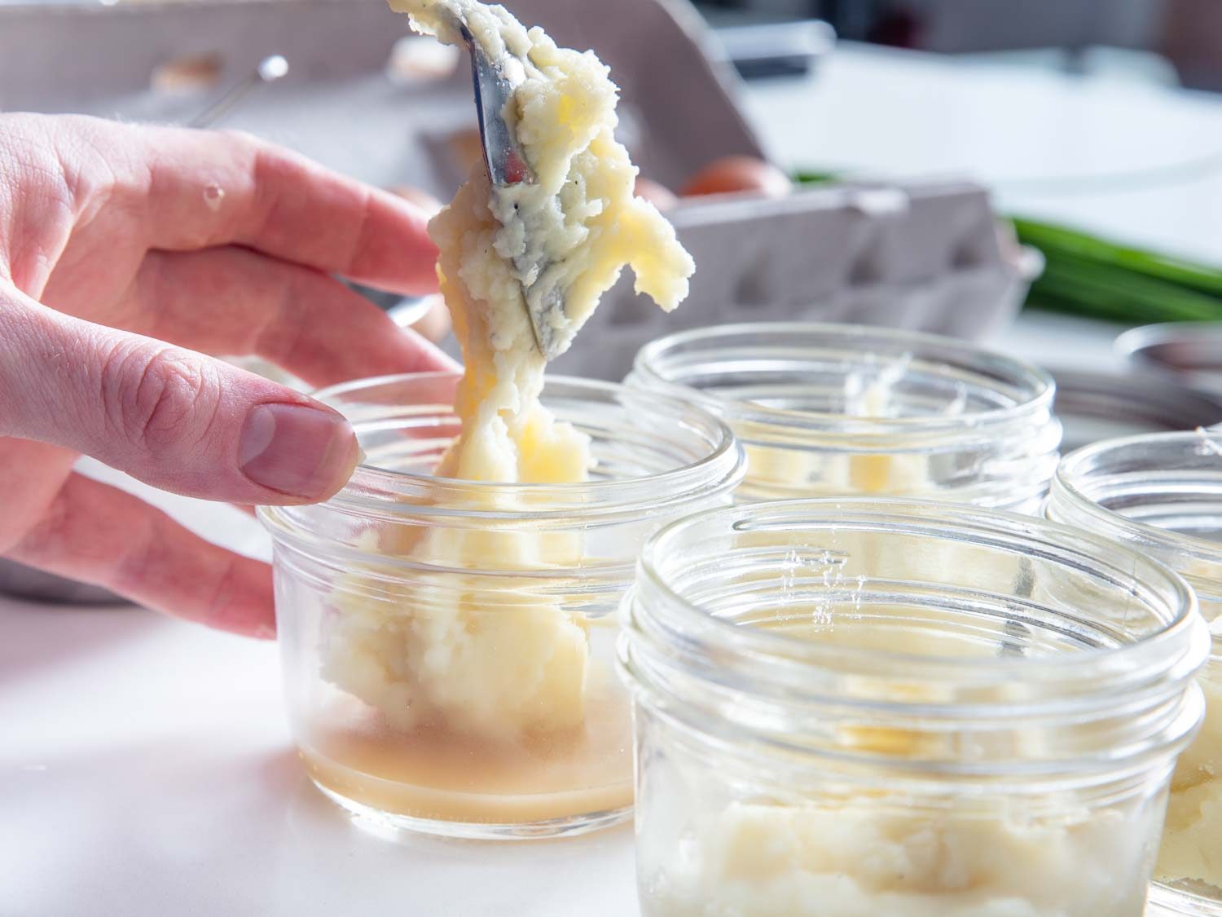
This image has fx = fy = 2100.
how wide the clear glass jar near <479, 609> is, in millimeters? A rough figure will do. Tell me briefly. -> It measures about 77 millimeters.
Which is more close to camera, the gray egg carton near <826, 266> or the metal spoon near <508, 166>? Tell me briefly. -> The metal spoon sits closer.
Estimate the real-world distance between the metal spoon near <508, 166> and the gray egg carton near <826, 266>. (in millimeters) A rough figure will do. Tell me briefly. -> It's about 211 millimeters.
